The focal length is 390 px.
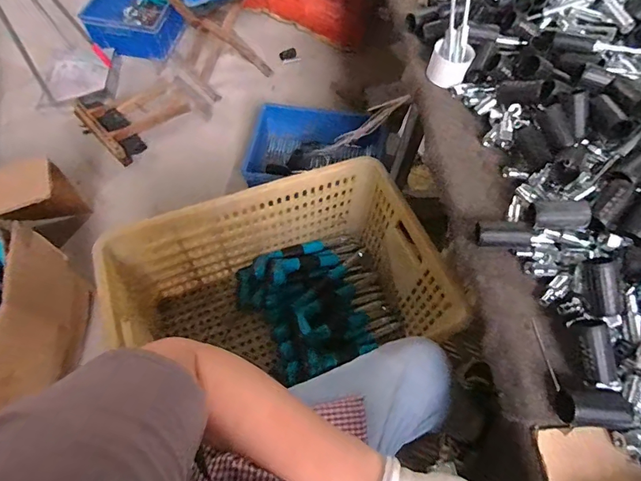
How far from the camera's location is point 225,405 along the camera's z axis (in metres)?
0.333

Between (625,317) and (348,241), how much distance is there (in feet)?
2.415

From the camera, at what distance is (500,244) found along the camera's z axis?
0.494 metres

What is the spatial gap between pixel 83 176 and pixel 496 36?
1.156m

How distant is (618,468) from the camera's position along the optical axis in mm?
393

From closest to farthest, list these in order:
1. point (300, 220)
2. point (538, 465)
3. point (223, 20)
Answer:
point (538, 465)
point (300, 220)
point (223, 20)

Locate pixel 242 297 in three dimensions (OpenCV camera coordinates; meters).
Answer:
(-0.199, 0.146, 1.010)

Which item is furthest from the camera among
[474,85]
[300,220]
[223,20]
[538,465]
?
[223,20]

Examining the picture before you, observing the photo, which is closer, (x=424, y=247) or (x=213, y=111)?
(x=424, y=247)

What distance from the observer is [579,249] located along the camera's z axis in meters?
0.483

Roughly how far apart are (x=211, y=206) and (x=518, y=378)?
633 mm

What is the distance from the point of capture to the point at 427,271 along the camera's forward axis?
0.827 m

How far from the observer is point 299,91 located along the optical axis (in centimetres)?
145.7

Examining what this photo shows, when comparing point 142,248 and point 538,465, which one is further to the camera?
point 142,248

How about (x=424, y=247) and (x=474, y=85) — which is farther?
(x=424, y=247)

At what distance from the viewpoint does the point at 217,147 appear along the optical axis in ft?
4.532

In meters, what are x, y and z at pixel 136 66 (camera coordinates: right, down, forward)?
(-0.684, -0.648, 1.464)

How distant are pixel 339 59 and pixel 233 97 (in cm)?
43.7

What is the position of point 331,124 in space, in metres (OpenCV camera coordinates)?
(0.036, -0.376, 1.272)

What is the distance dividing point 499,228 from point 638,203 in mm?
158

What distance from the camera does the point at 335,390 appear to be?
553 mm

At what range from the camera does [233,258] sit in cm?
101.8

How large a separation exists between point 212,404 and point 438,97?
0.564 m
